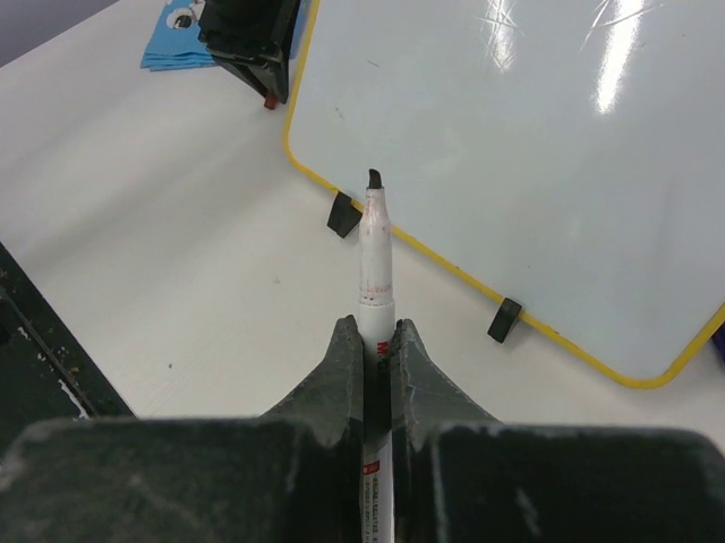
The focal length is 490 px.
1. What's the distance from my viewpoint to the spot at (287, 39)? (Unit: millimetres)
445 mm
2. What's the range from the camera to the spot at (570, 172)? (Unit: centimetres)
28.8 cm
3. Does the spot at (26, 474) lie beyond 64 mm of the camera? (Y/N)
N
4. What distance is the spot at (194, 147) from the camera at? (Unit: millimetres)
499 mm
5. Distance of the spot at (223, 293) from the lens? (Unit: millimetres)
406 mm
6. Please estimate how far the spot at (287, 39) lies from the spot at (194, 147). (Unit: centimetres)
14.3 cm
